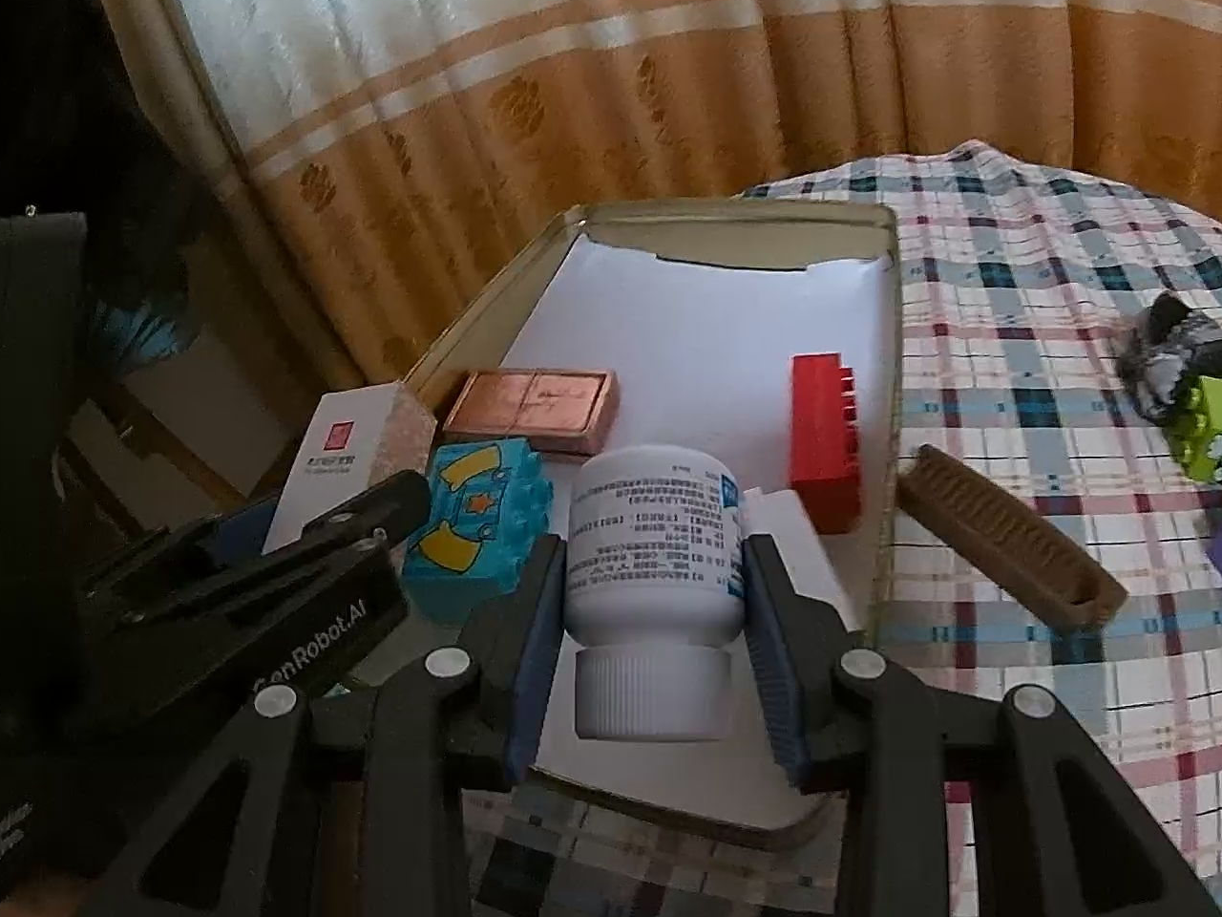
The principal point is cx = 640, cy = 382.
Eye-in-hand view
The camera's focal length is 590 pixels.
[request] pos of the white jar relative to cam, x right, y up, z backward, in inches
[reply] 0.0, -1.0, -4.0
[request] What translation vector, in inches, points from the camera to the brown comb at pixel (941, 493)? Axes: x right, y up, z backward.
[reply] 4.1, -1.3, -7.5
